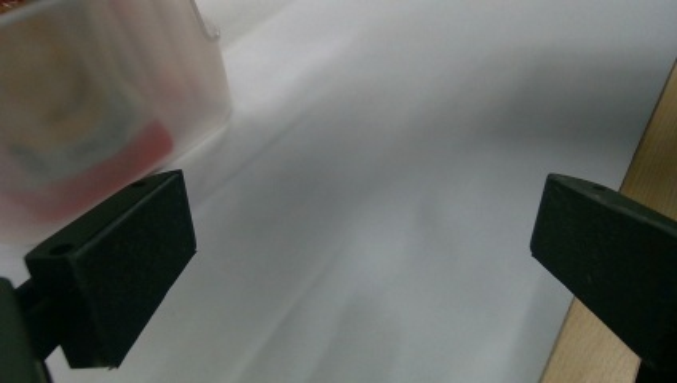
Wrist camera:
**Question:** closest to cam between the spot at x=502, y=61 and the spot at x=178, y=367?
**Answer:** the spot at x=178, y=367

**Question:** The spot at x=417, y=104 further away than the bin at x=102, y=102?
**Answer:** yes

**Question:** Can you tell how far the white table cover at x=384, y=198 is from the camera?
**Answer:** 17.3 centimetres

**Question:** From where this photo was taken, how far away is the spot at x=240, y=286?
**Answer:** 14.8 centimetres

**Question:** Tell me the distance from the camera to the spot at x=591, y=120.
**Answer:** 20.2 centimetres

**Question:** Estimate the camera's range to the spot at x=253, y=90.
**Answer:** 22.8 centimetres

